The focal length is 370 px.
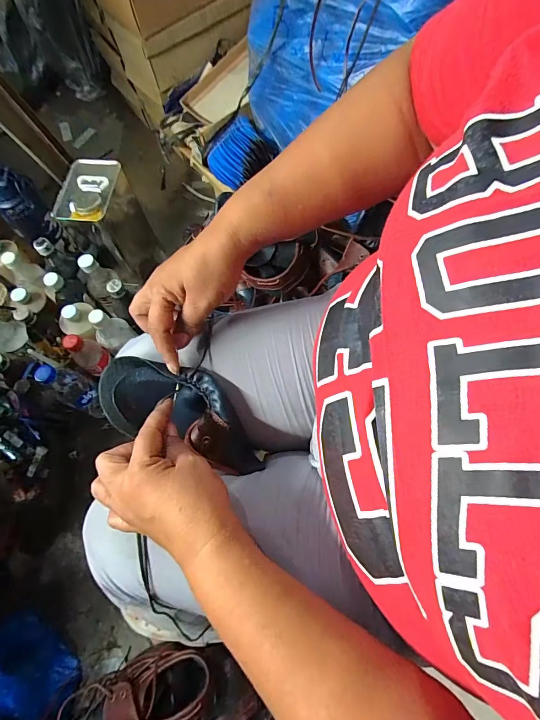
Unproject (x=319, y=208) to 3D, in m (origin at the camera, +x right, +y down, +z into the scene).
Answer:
(0.042, -0.129, 0.313)

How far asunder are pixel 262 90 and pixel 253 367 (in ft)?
1.898

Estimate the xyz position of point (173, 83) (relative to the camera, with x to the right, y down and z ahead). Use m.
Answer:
(-0.228, -0.653, 0.863)

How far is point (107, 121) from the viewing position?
111.8 cm

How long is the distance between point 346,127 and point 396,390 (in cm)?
22.3

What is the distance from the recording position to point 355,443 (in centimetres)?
22.5

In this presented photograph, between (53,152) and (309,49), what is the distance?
610mm

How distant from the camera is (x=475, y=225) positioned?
0.155 metres

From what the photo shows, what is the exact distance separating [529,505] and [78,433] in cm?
84.3

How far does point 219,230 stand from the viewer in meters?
0.310

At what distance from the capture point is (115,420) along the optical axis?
368 mm

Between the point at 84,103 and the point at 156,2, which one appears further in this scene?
the point at 84,103

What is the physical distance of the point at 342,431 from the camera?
9.28 inches

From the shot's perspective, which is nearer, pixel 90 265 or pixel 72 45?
pixel 90 265

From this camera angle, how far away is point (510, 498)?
0.128 meters

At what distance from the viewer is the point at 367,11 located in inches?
17.97

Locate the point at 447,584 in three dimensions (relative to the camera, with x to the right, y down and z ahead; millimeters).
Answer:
(68, 86, 140)

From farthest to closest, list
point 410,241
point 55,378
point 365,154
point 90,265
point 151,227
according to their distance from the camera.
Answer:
1. point 151,227
2. point 90,265
3. point 55,378
4. point 365,154
5. point 410,241

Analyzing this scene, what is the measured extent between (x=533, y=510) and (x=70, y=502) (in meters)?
0.815

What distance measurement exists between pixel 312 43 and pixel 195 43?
46.6cm

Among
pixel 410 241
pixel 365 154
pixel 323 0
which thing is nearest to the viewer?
pixel 410 241

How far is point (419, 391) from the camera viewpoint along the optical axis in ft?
0.530

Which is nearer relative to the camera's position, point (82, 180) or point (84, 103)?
point (82, 180)
